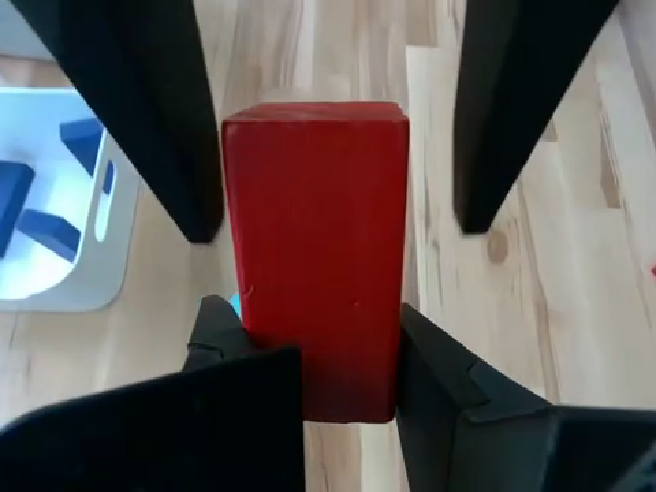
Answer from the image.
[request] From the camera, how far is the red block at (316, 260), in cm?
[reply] roughly 7.6 cm
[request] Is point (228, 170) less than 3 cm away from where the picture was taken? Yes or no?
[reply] no
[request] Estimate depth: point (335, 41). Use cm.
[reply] roughly 42.8 cm
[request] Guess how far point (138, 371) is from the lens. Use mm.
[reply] roughly 311 mm
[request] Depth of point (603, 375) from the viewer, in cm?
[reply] roughly 32.1 cm
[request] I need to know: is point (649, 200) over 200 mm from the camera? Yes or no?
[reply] yes
